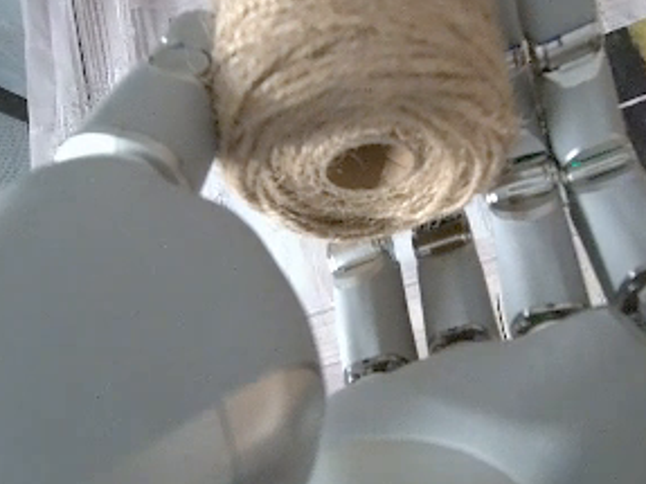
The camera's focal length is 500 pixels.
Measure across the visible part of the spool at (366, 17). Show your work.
Actual size ≈ 5.1 cm
Opposite edges: (216, 26), (492, 11)
Size in the image = √((492 − 216)² + (26 − 11)²) = 276 px
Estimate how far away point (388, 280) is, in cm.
13.1
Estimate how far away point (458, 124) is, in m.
0.088
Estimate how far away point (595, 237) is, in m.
0.097
